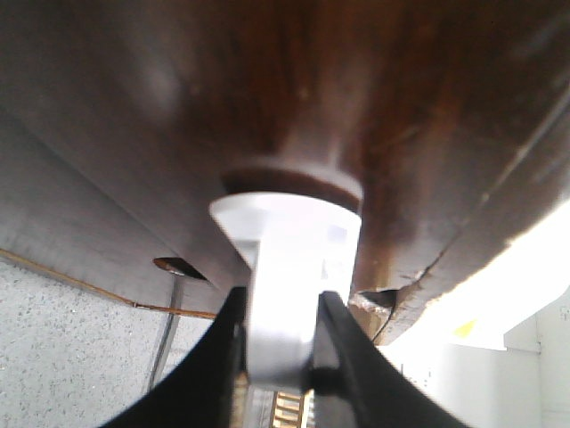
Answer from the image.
[INFO] closest to lens, point 219,265 or point 365,131: point 365,131
[INFO] camera-to-point 260,146 distance: 7 cm
[INFO] point 378,399 camera range: 7 cm
[INFO] point 122,238/point 51,43 closer to camera: point 51,43
[INFO] Euclidean distance point 219,265 to point 365,131: 11 cm
[INFO] point 71,181 depth estimate: 11 cm
